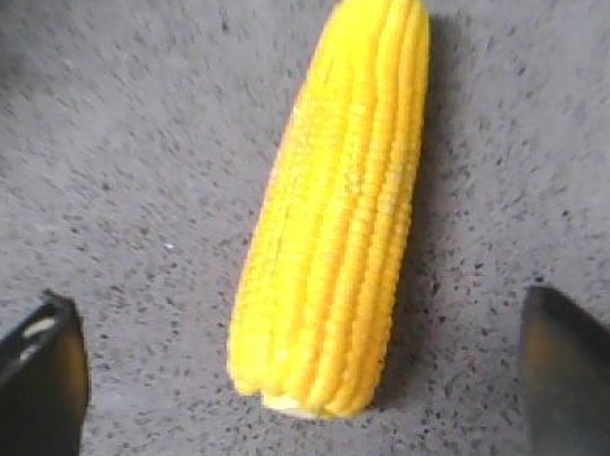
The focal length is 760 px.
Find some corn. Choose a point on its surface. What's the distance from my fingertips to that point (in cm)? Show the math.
Where the fingertips would meet: pixel (300, 345), depth ≈ 11.7 cm
Corn: pixel (312, 310), depth ≈ 23.1 cm
Ahead = object depth - fingertip depth = 23.1 - 11.7 = 11.4 cm
Right of the fingertips ≈ 0.4 cm
Down from the fingertips ≈ 2.1 cm
Straight-line distance = √(ahead² + right² + down²) = √(11.4² + 0.4² + 2.1²) = 11.6 cm
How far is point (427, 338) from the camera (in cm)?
26.7
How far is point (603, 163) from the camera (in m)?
0.282
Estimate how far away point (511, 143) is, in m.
0.291
